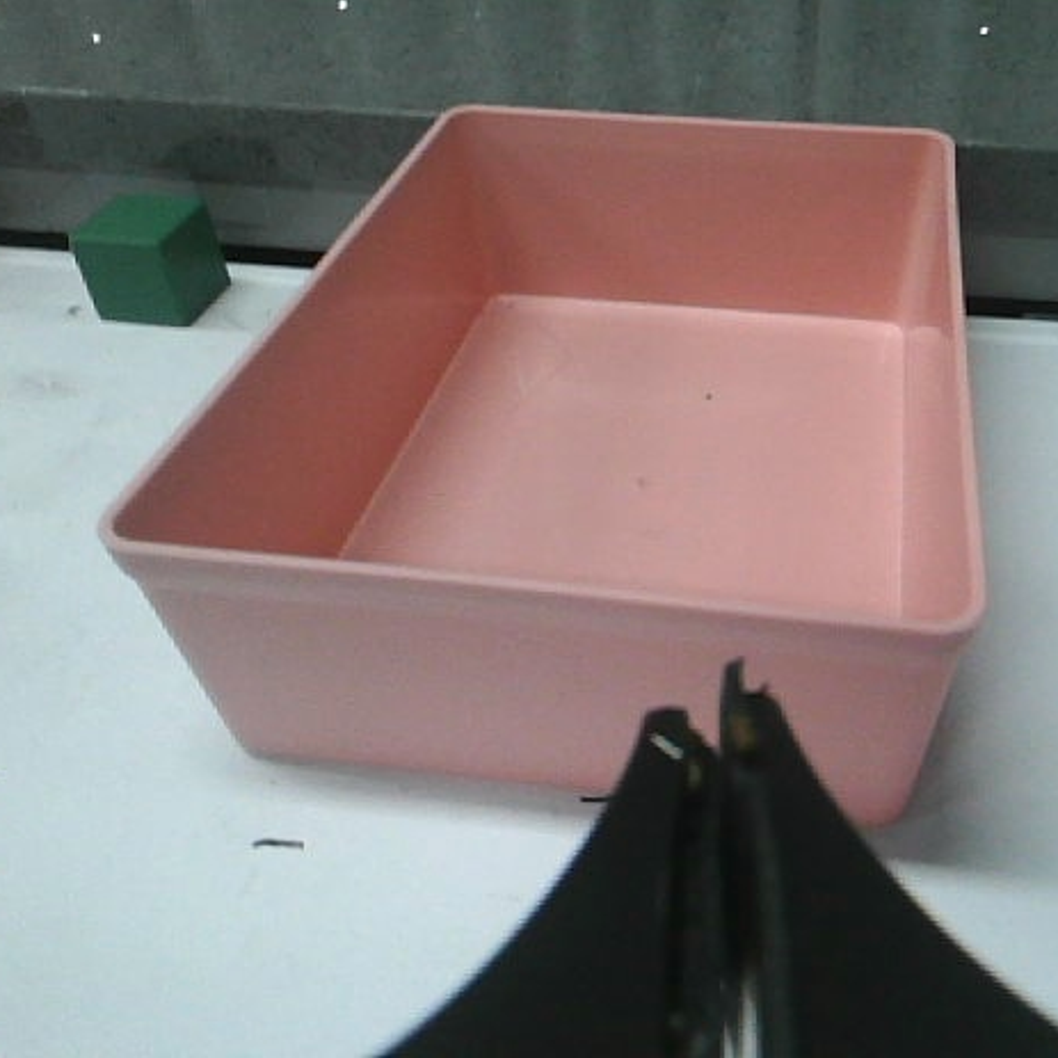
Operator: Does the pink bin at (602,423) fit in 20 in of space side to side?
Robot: Yep
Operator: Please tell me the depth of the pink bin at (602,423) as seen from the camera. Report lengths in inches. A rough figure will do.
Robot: 20 in
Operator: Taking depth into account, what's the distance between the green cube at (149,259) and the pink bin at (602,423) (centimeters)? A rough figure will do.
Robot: 24 cm
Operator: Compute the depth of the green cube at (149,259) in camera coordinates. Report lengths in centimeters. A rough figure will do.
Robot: 55 cm
